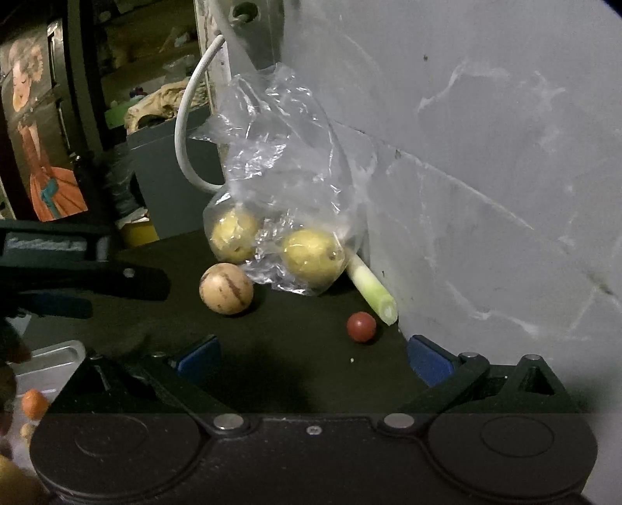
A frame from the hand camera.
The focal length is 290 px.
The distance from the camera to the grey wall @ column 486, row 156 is 10.4 cm.
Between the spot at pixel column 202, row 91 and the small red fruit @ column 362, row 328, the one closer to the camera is the small red fruit @ column 362, row 328.
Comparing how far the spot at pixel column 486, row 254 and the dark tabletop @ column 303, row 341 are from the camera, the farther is the dark tabletop @ column 303, row 341.
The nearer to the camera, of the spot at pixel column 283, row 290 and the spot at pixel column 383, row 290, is the spot at pixel column 383, row 290.
